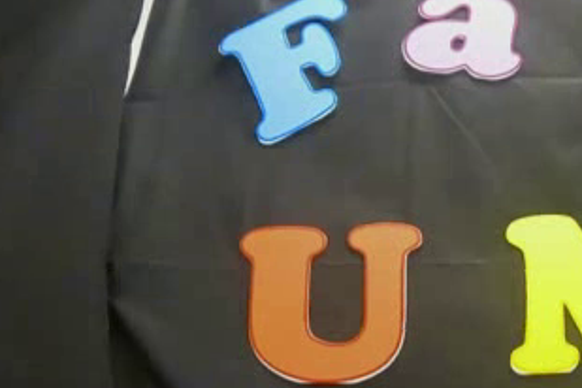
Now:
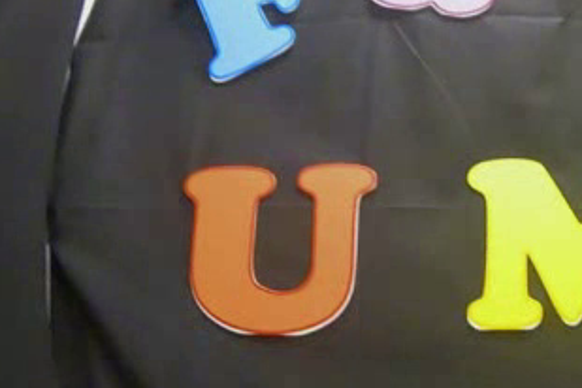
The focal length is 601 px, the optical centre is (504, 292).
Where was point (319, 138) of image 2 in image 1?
[365, 198]
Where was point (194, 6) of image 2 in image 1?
[238, 68]
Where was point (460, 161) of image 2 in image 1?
[498, 218]
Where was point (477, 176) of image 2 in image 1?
[515, 232]
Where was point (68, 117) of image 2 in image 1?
[118, 173]
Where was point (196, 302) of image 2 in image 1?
[256, 354]
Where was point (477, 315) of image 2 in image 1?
[519, 361]
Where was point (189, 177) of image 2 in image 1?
[244, 237]
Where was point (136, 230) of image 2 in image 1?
[193, 283]
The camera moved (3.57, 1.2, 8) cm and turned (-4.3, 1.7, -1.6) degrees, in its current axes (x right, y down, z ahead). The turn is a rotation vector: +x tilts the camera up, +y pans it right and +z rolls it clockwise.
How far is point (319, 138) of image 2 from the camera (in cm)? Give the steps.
In image 1: (365, 198)
Lens distortion: too large to triangulate
Depth by eye ≈ 90.7 cm
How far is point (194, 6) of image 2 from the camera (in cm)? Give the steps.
In image 1: (238, 68)
Lens distortion: too large to triangulate
Depth by eye ≈ 91.4 cm
